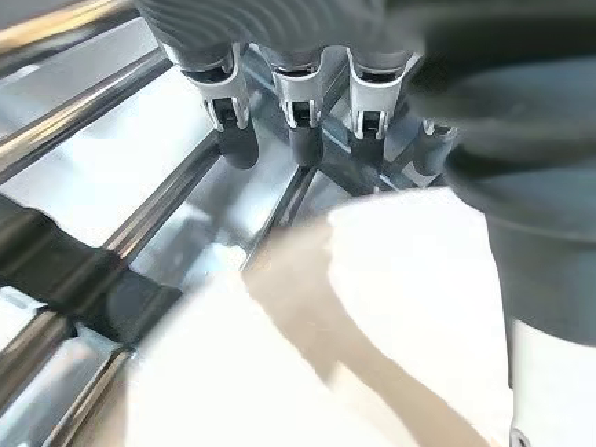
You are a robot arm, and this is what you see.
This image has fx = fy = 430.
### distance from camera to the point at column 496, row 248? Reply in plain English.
Estimated at 6.5 cm.

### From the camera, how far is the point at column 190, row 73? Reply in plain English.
I'd estimate 14.4 cm.

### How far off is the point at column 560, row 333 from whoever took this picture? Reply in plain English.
6.0 cm, roughly.

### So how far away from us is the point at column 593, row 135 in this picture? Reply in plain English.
About 4.7 cm.

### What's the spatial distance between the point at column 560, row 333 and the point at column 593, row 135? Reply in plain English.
They're about 3.0 cm apart.

